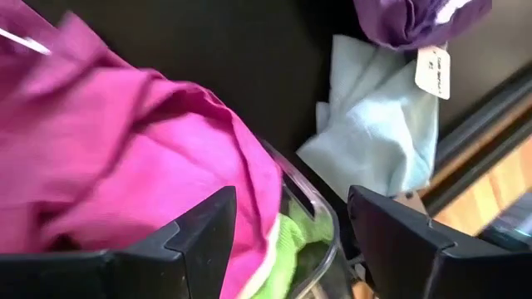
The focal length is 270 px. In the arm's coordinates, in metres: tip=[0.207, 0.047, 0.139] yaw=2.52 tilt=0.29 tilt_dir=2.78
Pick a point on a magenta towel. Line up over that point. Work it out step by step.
Magenta towel: pixel (125, 142)
Where the gripper would land: (256, 148)
Offset right in the picture ≈ -0.081 m
Offset up in the picture ≈ 0.005 m
Picture right, in the arm's axes = (cos(yaw), sin(yaw)) = (cos(2.52), sin(2.52)) = (-0.813, 0.582)
Picture up, in the arm's axes = (-sin(yaw), cos(yaw)) = (-0.582, -0.813)
Move = offset right · picture right + offset up · picture up = -0.081 · (-0.813, 0.582) + 0.005 · (-0.582, -0.813) = (0.063, -0.051) m
New position = tip + move = (0.207, 0.047) + (0.063, -0.051) = (0.270, -0.004) m
Distance to move = √(0.063² + (-0.051)²) = 0.081 m
Lined up to begin with (within 0.02 m)? 0.081 ≥ 0.02, so no
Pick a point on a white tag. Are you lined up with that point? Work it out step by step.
White tag: pixel (433, 66)
Where the gripper would land: (256, 148)
Offset right in the picture ≈ 0.157 m
Offset up in the picture ≈ 0.052 m
Picture right, in the arm's axes = (cos(yaw), sin(yaw)) = (cos(2.52), sin(2.52)) = (-0.813, 0.582)
Picture up, in the arm's axes = (-sin(yaw), cos(yaw)) = (-0.582, -0.813)
Move = offset right · picture right + offset up · picture up = 0.157 · (-0.813, 0.582) + 0.052 · (-0.582, -0.813) = (-0.158, 0.049) m
New position = tip + move = (0.207, 0.047) + (-0.158, 0.049) = (0.049, 0.096) m
Distance to move = √((-0.158)² + 0.049²) = 0.165 m
Lined up (within 0.02 m)? 0.165 ≥ 0.02, so no
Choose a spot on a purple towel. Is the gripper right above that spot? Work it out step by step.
Purple towel: pixel (405, 24)
Where the gripper would land: (256, 148)
Offset right in the picture ≈ 0.125 m
Offset up in the picture ≈ 0.083 m
Picture right, in the arm's axes = (cos(yaw), sin(yaw)) = (cos(2.52), sin(2.52)) = (-0.813, 0.582)
Picture up, in the arm's axes = (-sin(yaw), cos(yaw)) = (-0.582, -0.813)
Move = offset right · picture right + offset up · picture up = 0.125 · (-0.813, 0.582) + 0.083 · (-0.582, -0.813) = (-0.150, 0.005) m
New position = tip + move = (0.207, 0.047) + (-0.150, 0.005) = (0.057, 0.052) m
Distance to move = √((-0.150)² + 0.005²) = 0.150 m
Lined up (within 0.02 m)? 0.150 ≥ 0.02, so no
